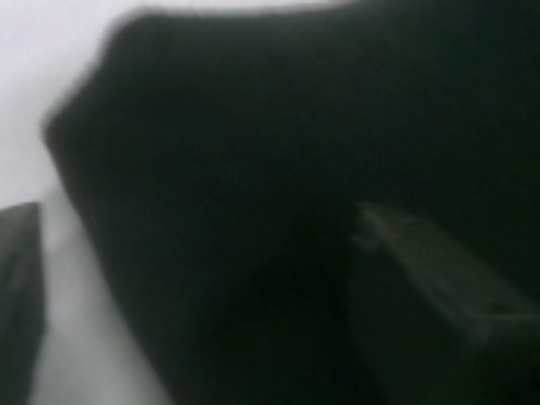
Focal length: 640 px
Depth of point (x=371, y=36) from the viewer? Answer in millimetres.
Approx. 171 mm
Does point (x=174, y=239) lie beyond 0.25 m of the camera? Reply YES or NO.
NO
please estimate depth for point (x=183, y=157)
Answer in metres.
Approx. 0.115 m
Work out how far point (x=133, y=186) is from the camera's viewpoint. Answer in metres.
Approx. 0.108 m
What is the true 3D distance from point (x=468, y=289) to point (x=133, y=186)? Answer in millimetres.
Approx. 55 mm
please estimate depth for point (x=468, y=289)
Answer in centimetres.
Approx. 8.1 cm
